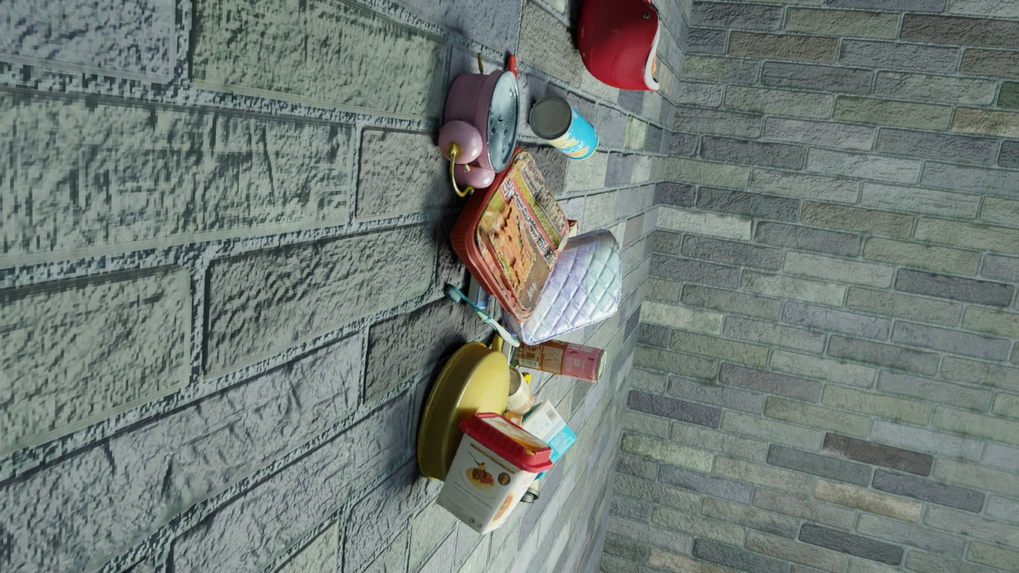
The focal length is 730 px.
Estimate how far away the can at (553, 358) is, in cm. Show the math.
Opposite edges: (515, 349), (603, 367)
Physical span parallel to the image plane ≈ 15.2 cm
Span in pixels = sqrt((603 - 515)^2 + (367 - 349)^2) = 90 px
Depth = focal length * physical span / span in pixels = 730 * 15.2 / 90 = 123.3 cm
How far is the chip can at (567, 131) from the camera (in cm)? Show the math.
Opposite edges: (532, 105), (596, 148)
Physical span parallel to the image plane ≈ 12.8 cm
Span in pixels = sqrt((596 - 532)^2 + (148 - 105)^2) = 77 px
Depth = focal length * physical span / span in pixels = 730 * 12.8 / 77 = 121.4 cm
